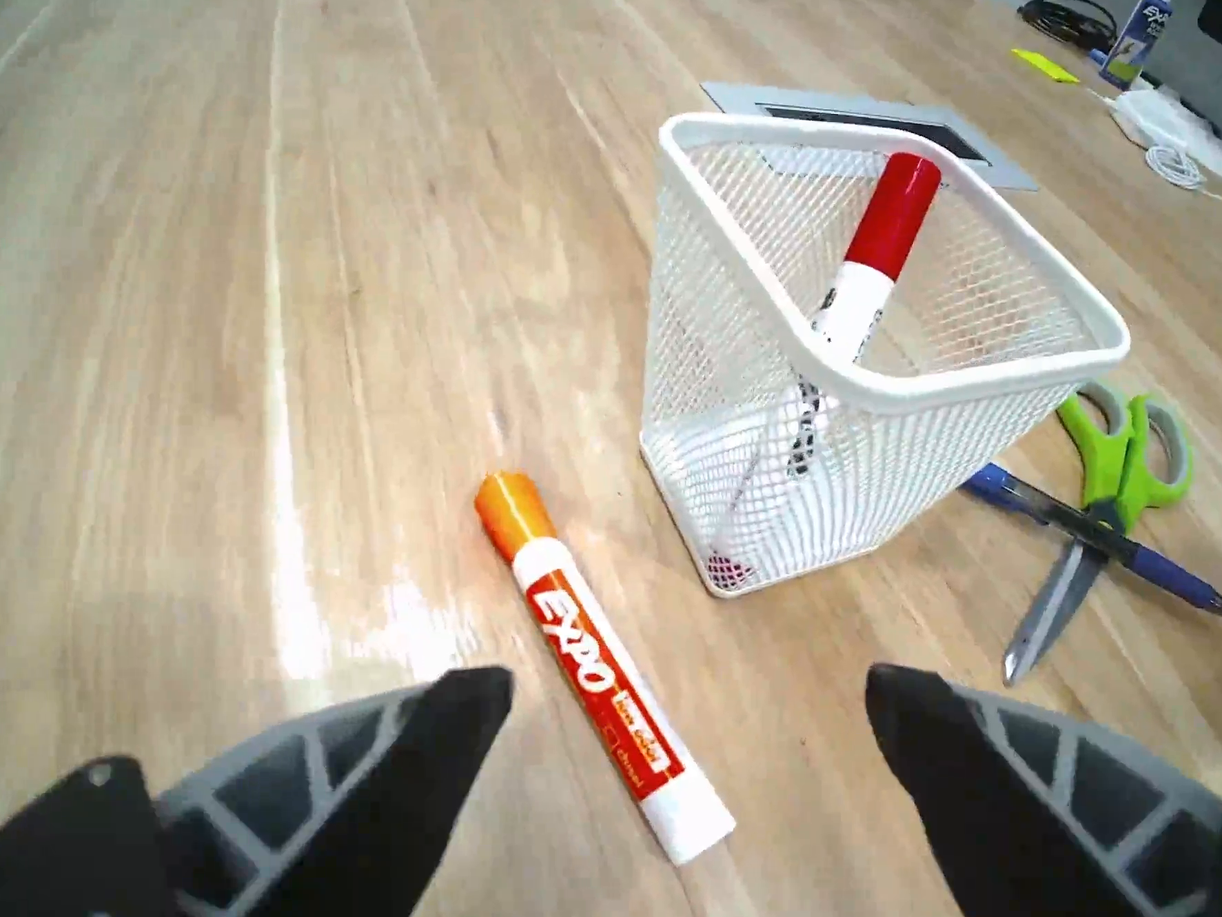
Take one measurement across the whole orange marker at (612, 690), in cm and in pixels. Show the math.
True size ≈ 11.9 cm
Opposite edges: (485, 477), (707, 849)
Apparent size = √((707 - 485)² + (849 - 477)²) = 433 px
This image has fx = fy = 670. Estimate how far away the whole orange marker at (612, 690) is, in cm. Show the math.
Distance from the camera = focal length × true size / apparent size = 670 × 11.9 / 433 = 18.4 cm
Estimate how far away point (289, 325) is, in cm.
23.3
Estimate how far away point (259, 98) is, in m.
0.317
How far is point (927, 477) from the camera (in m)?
0.175
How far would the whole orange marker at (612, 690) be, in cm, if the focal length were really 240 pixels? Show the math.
Distance from the camera = focal length × true size / apparent size = 240 × 11.9 / 433 = 6.6 cm
